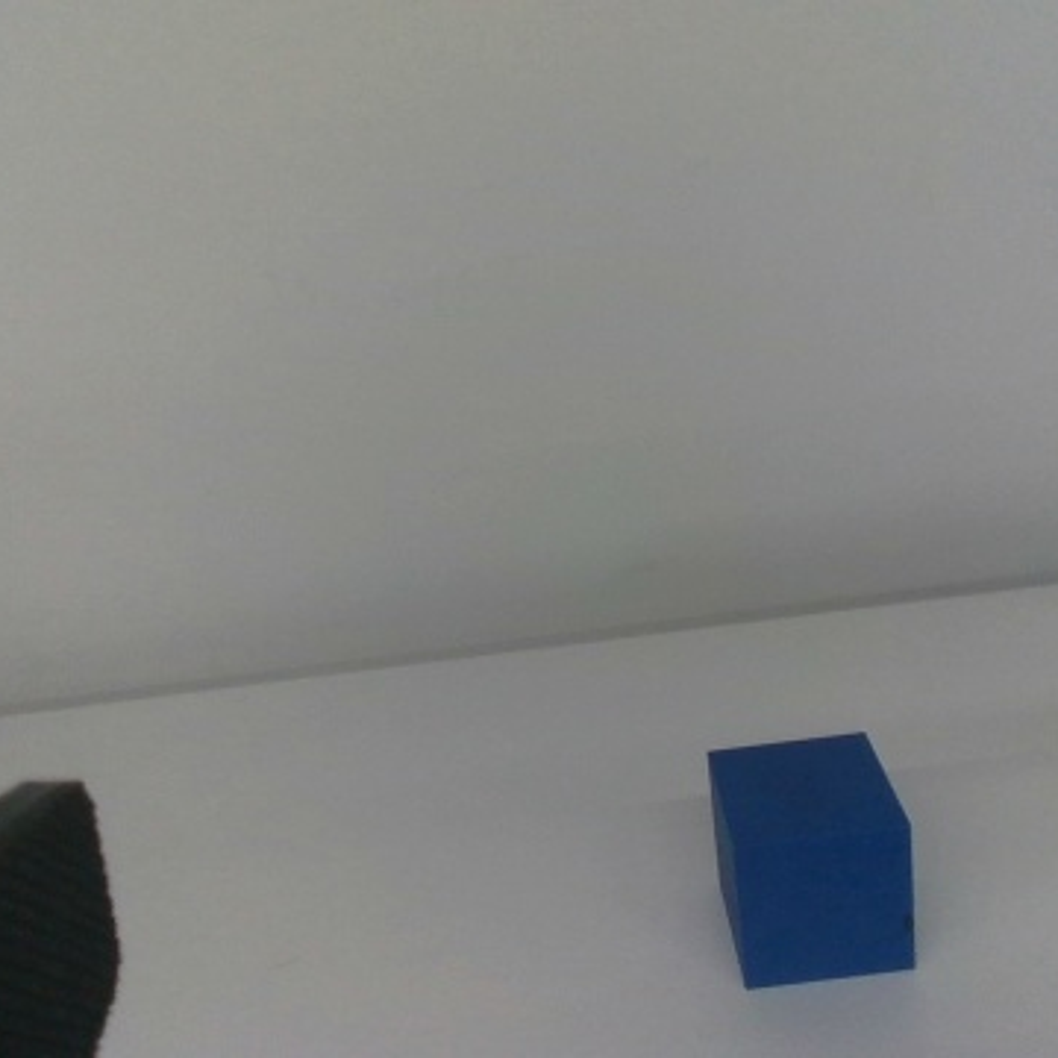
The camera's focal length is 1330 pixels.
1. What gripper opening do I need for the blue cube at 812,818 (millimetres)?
53 mm
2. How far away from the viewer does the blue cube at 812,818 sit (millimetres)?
376 mm
